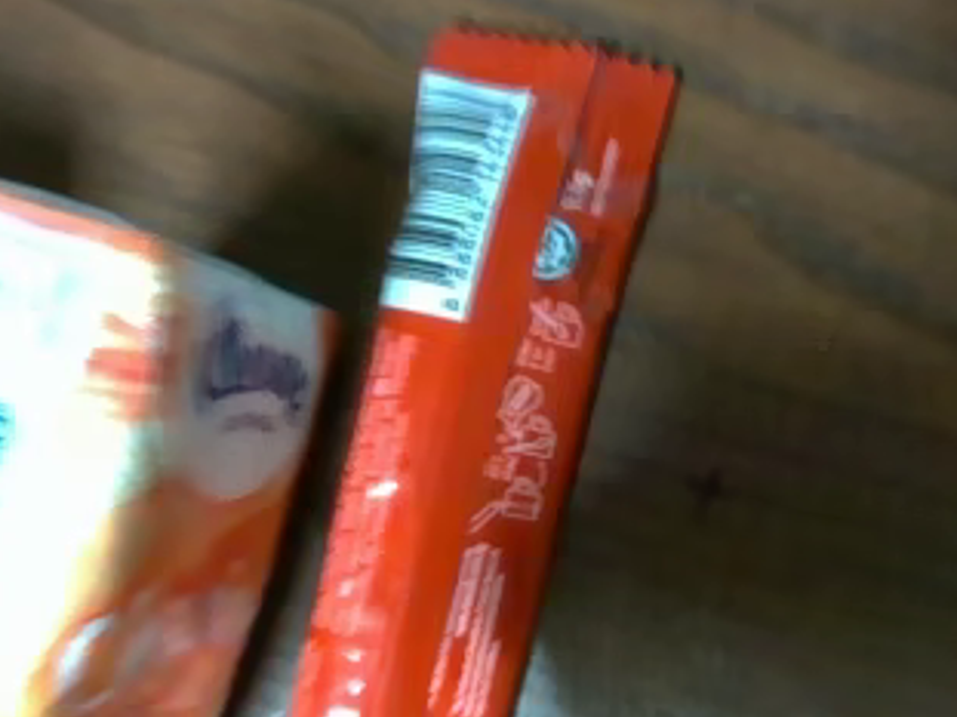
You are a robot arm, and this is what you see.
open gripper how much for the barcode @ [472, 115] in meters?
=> 0.012 metres
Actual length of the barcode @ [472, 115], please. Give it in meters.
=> 0.032 metres
